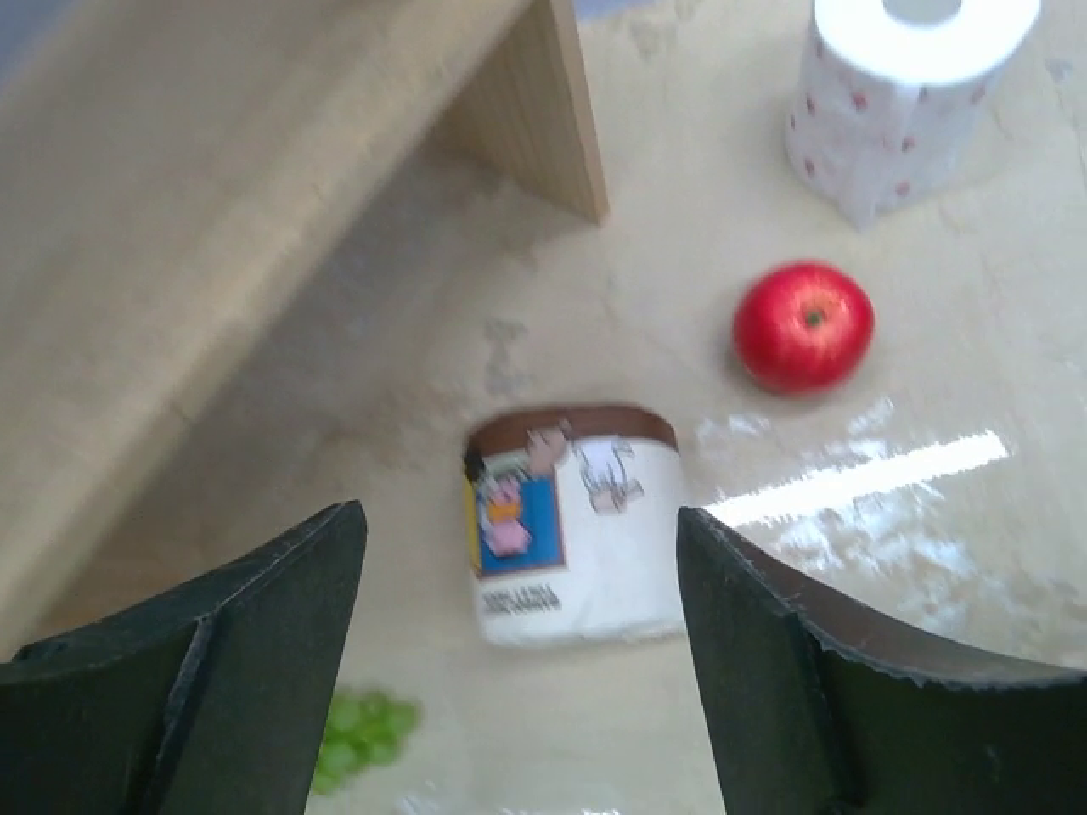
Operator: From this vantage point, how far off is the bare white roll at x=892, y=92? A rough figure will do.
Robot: 34 cm
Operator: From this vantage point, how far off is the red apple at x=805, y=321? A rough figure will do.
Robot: 35 cm
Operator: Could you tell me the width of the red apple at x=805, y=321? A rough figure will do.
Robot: 7 cm
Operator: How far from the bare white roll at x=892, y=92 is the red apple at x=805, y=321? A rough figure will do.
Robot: 13 cm
